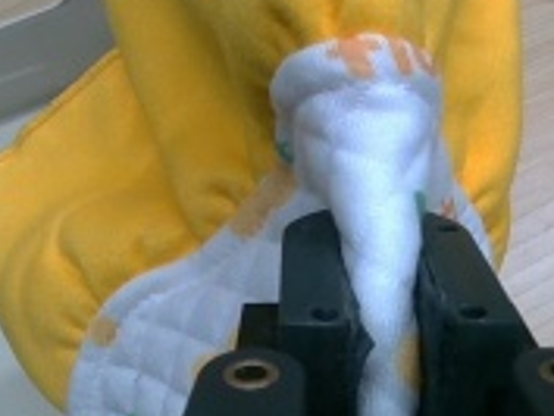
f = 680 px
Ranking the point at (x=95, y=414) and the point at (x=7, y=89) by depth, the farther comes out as the point at (x=7, y=89).
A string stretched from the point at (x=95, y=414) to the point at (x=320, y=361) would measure 9.0 cm.
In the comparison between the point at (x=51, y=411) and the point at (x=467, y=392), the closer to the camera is the point at (x=467, y=392).
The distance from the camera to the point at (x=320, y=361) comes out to 7.7 cm.
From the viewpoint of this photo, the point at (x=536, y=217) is 31.3 cm away.
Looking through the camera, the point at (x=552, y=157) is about 32.7 cm away.
